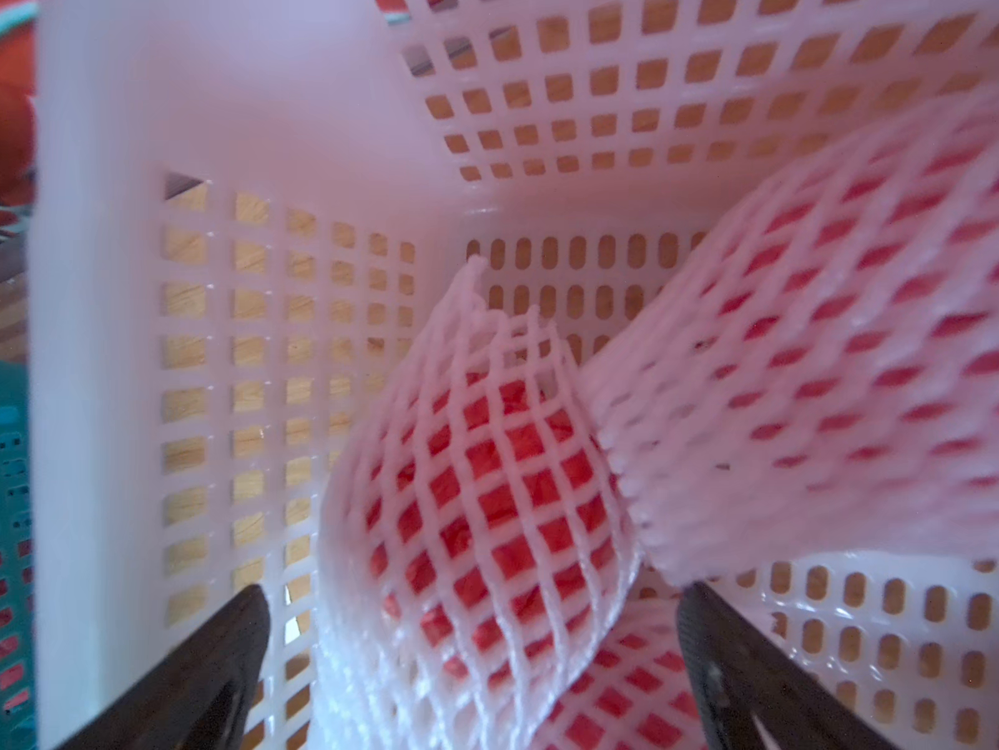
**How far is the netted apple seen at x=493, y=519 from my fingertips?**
2.5 cm.

